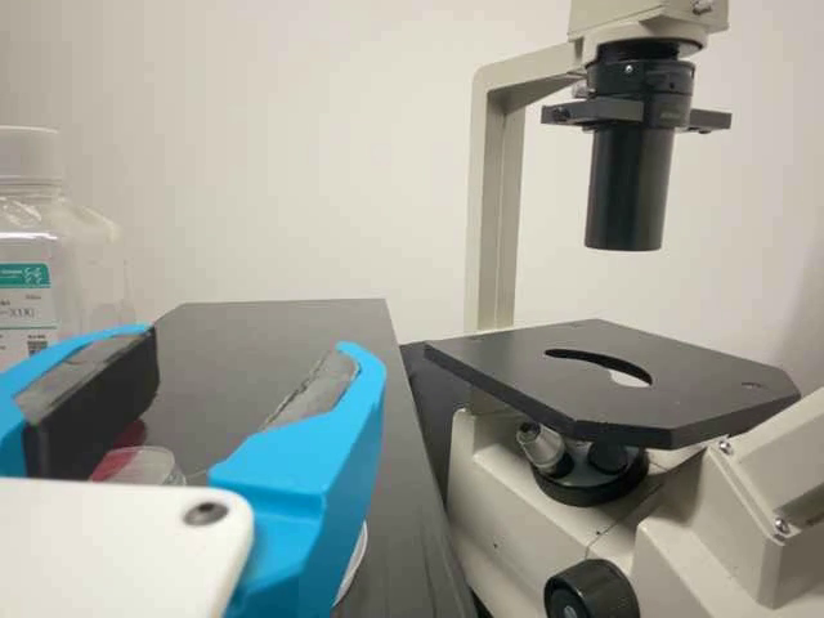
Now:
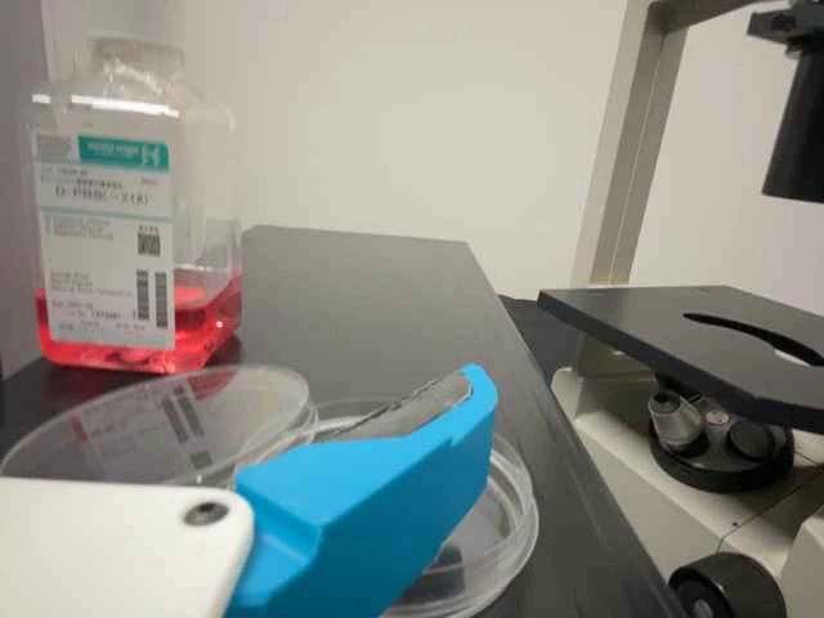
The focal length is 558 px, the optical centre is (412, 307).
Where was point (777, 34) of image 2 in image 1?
[560, 122]
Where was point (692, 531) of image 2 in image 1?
[565, 544]
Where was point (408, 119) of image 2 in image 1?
[328, 187]
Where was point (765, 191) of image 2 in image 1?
[586, 244]
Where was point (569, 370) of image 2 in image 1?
[464, 410]
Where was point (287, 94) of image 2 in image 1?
[210, 175]
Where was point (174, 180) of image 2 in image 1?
[56, 293]
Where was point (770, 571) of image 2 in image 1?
[624, 571]
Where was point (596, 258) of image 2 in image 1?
[480, 307]
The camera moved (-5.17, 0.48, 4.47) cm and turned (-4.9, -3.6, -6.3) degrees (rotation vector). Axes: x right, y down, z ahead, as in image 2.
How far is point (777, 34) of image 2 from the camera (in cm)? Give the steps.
In image 1: (560, 122)
Lens distortion: small
With the camera's turn undone = (560, 122) rotated by (4.9, 3.6, 6.3) degrees = (627, 84)
Disparity in x = 627 - 777 = -150 px
Pixels from centre = 627 - 412 = 215 px
Depth = (focal length * move right - pixels from centre * move ahead) / disparity = (558 * (-5.17) - 215 * 4.47) / (-150) = (-2884.86 - 961.05) / (-150) = -3845.91 / (-150) = 25.6 cm
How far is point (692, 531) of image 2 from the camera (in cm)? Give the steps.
In image 1: (565, 544)
Lens distortion: small
With the camera's turn undone = (565, 544) rotated by (4.9, 3.6, 6.3) degrees = (573, 510)
Disparity in x = 573 - 692 = -119 px
Pixels from centre = 573 - 412 = 161 px
Depth = (focal length * move right - pixels from centre * move ahead) / disparity = (558 * (-5.17) - 161 * 4.47) / (-119) = (-2884.86 - 719.67) / (-119) = -3604.53 / (-119) = 30.3 cm
